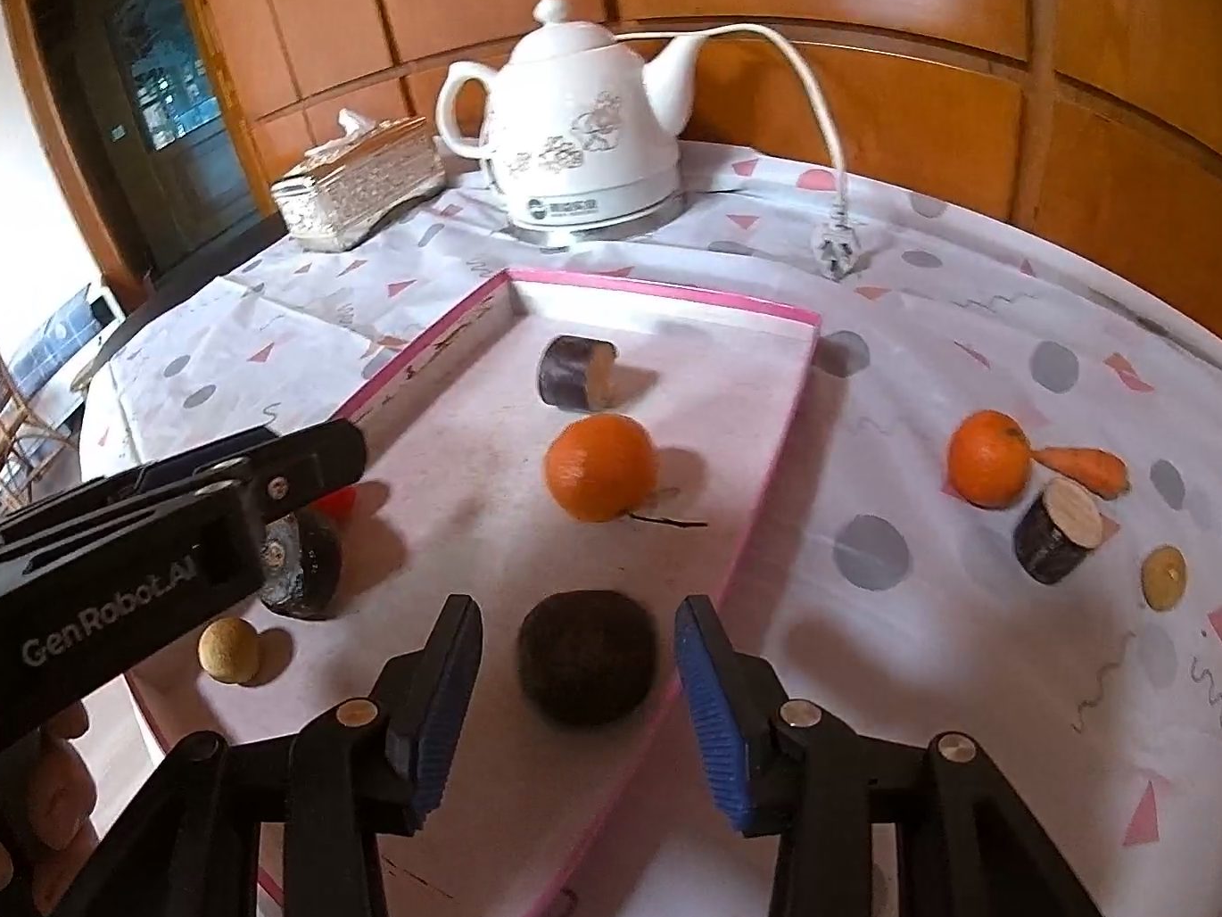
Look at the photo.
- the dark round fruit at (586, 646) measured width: 1.6 inches
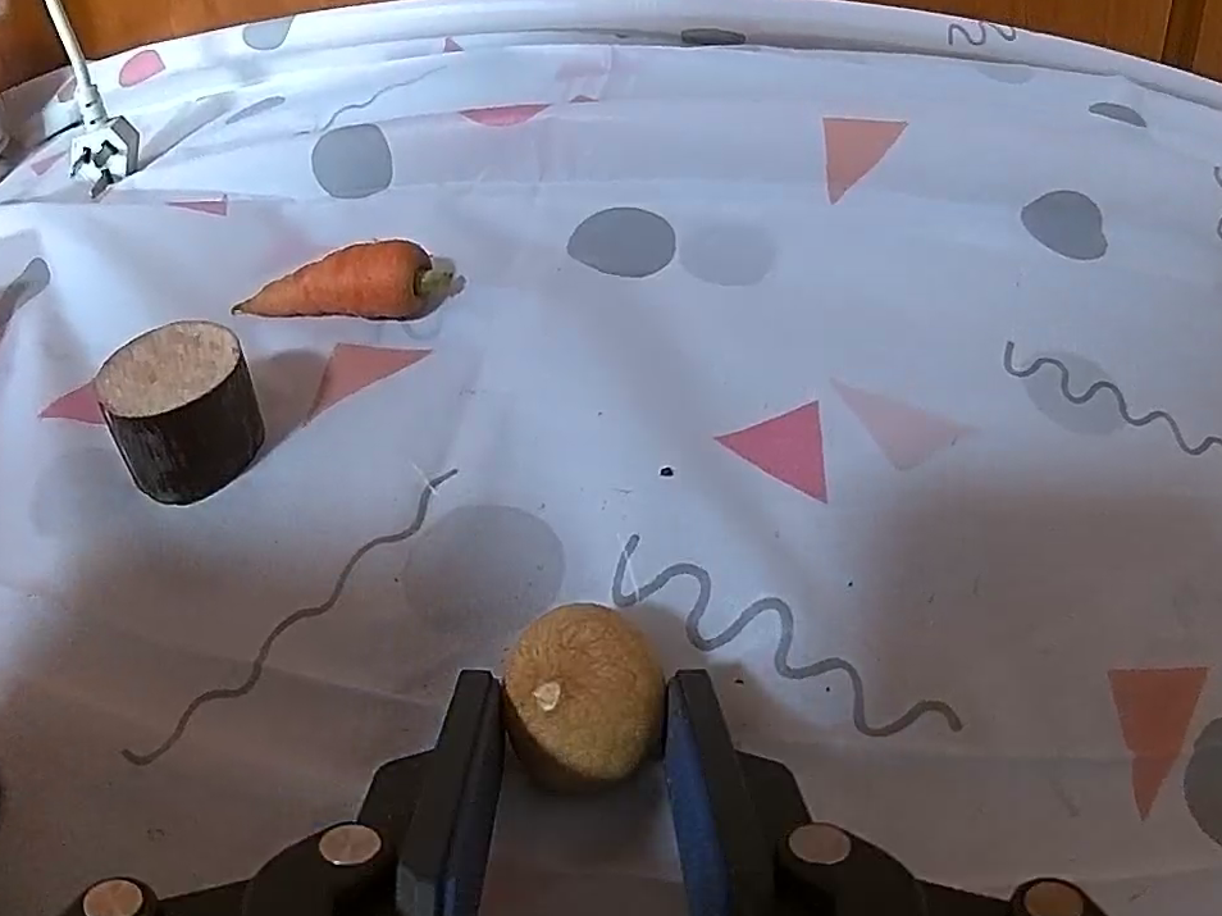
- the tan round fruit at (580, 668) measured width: 0.9 inches
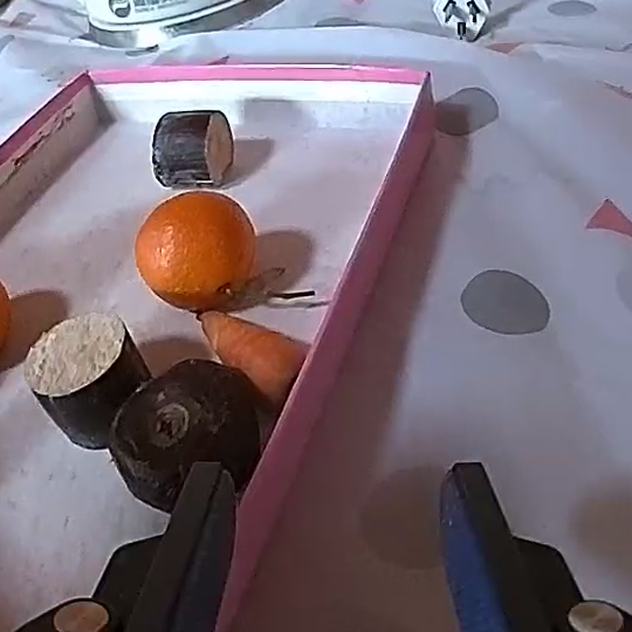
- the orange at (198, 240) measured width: 1.6 inches
